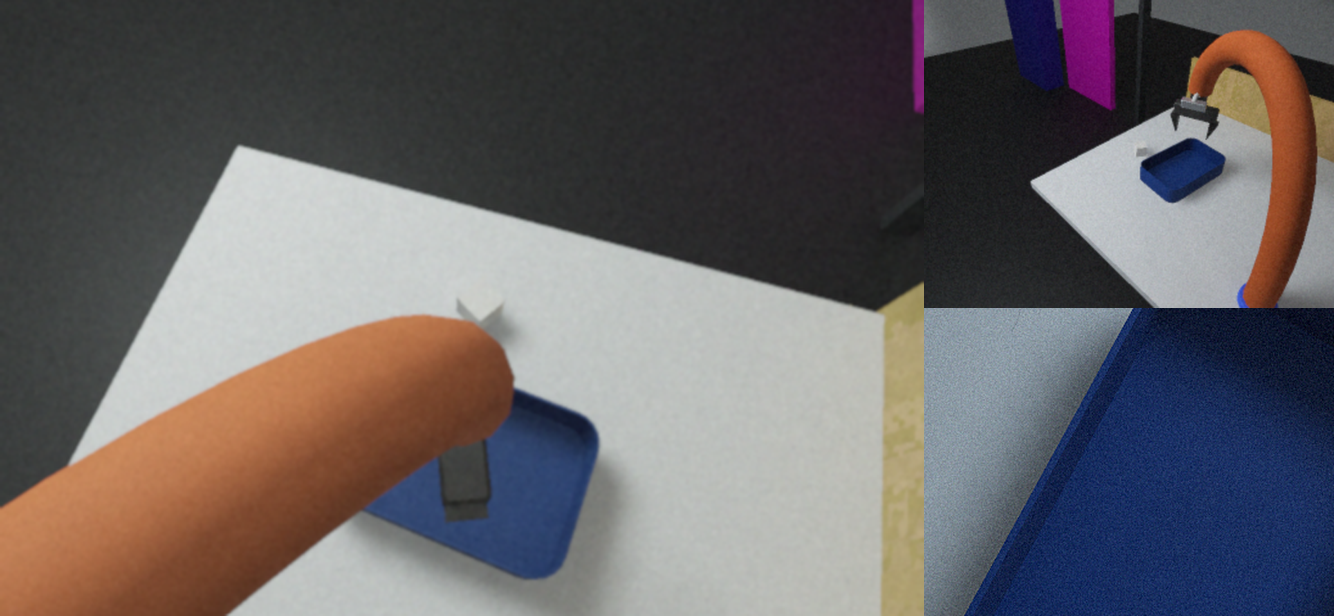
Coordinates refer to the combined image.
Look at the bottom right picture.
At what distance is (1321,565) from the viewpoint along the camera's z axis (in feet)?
0.99

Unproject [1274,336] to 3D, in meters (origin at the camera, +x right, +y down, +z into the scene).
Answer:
(0.079, -0.068, 0.297)

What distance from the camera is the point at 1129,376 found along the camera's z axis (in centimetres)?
30.6

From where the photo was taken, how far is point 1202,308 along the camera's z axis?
30.0 centimetres

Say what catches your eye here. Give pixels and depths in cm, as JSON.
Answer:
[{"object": "bin", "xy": [1228, 526], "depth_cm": 30.4}]

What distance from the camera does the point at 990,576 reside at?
0.845ft

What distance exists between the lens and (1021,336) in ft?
1.03

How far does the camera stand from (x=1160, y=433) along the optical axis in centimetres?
30.6

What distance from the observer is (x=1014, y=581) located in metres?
0.32

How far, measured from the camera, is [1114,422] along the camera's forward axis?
1.009ft
